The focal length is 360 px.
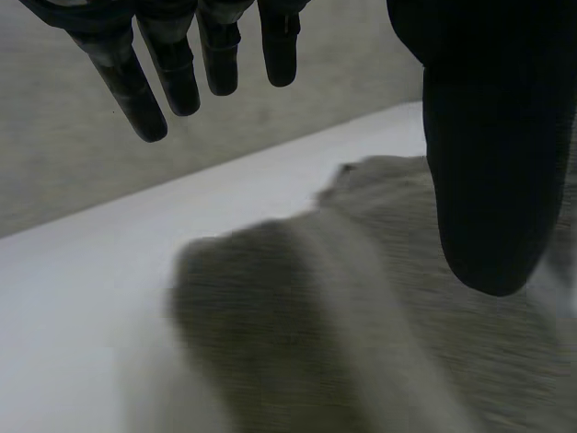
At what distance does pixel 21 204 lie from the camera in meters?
0.592

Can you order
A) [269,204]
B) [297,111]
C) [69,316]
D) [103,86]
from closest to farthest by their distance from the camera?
[69,316], [269,204], [103,86], [297,111]

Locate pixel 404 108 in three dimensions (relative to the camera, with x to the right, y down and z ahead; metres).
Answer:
(0.296, -0.276, 0.917)

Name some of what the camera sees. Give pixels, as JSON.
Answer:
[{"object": "towel", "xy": [364, 325]}]

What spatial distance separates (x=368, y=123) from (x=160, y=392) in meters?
0.740

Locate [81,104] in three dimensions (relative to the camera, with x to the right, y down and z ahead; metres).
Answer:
(-0.344, -0.186, 0.599)

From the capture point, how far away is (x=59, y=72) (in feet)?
1.880

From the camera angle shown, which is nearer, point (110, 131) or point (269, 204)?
point (269, 204)

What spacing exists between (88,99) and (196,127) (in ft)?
0.613

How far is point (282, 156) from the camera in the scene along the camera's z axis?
716 mm

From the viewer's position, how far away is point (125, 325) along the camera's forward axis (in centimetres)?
29.1

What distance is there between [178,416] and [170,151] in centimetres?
56.9

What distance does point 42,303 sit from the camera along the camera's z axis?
35.7 centimetres

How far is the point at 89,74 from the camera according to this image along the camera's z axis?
594mm

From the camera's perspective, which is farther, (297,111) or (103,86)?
(297,111)

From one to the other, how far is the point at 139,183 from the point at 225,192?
0.686 feet

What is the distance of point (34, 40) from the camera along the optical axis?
0.548m

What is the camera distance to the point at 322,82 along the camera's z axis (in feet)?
2.692
